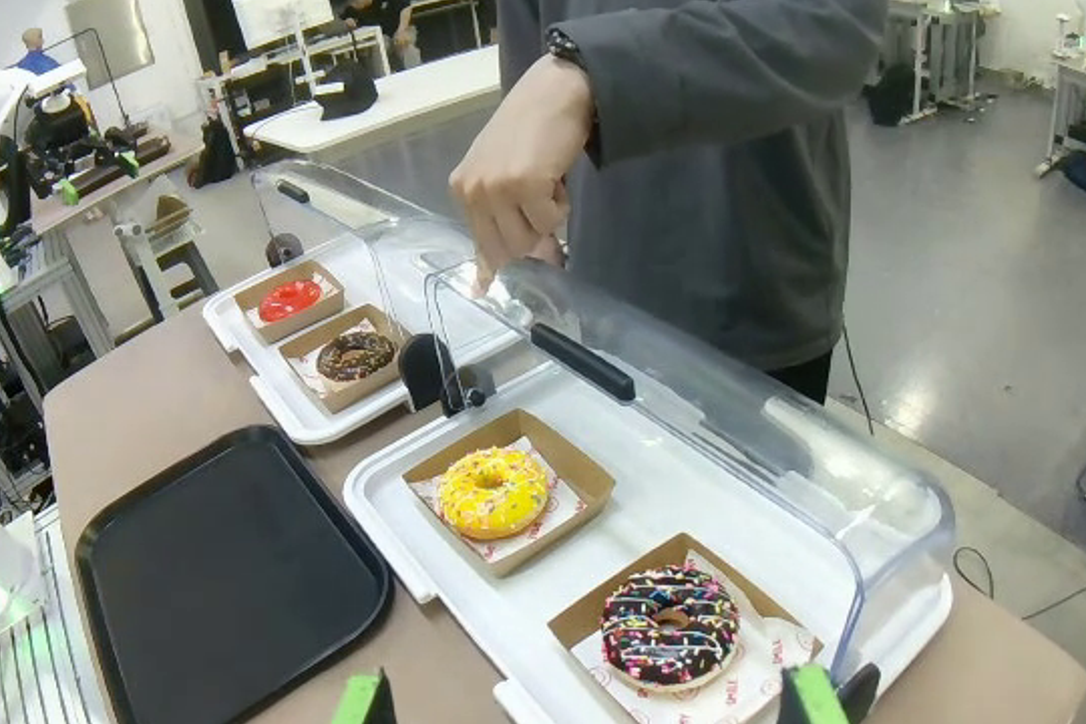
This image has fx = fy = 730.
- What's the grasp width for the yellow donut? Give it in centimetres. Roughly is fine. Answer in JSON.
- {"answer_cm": 9}
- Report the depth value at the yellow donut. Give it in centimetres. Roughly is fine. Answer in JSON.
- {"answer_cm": 61}
